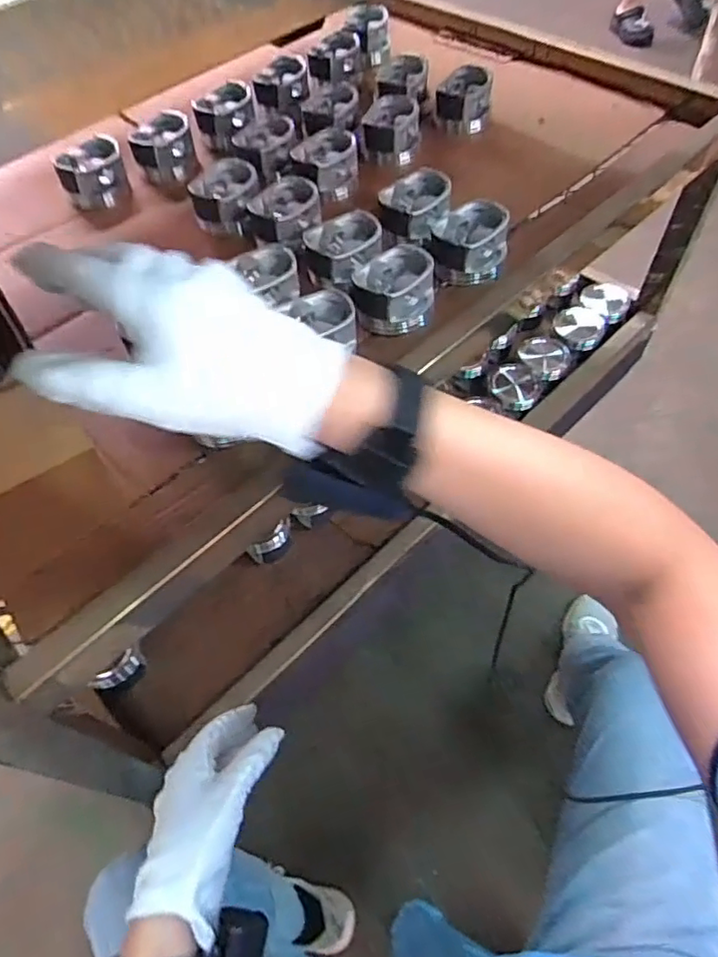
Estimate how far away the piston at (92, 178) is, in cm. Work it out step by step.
Endpoints: (81, 142), (110, 210)
Real span ~ 9.0 cm
Apparent span = sqrt((110 - 81)**2 + (210 - 142)**2) = 74 px
Focal length ~ 600 px
Depth = focal length * real span / apparent span = 600 * 9.0 / 74 = 73.0 cm
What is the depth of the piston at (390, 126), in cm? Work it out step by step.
Endpoints: (395, 94), (395, 166)
Real span ~ 8.8 cm
Apparent span = 166 - 94 = 72 px
Depth = focal length * real span / apparent span = 600 * 8.8 / 72 = 73.3 cm
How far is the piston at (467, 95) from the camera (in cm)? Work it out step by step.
Endpoints: (465, 64), (465, 135)
Real span ~ 9.0 cm
Apparent span = 135 - 64 = 71 px
Depth = focal length * real span / apparent span = 600 * 9.0 / 71 = 76.1 cm
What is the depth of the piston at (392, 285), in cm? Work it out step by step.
Endpoints: (397, 245), (397, 336)
Real span ~ 8.6 cm
Apparent span = 336 - 245 = 91 px
Depth = focal length * real span / apparent span = 600 * 8.6 / 91 = 56.7 cm
